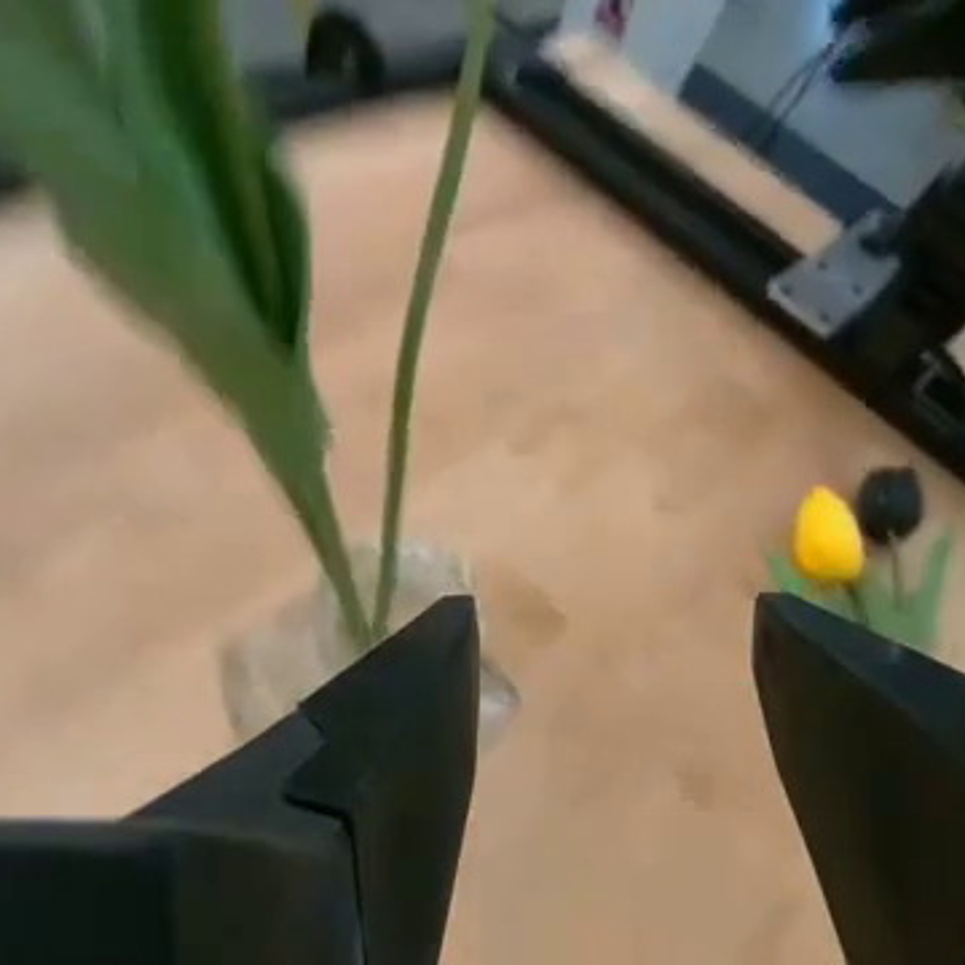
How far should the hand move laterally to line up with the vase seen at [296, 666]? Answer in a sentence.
In the left-right direction, the vase seen at [296, 666] is displaced from the claw by 3.0 inches to the left.

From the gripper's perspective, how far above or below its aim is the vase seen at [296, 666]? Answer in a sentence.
The gripper's vertical error to the vase seen at [296, 666], expressed in its own frame, is 3.0 inches down.

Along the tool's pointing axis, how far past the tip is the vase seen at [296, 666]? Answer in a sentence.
Moving straight along its axis, the tool tip reaches the level of the vase seen at [296, 666] after 4.6 inches.

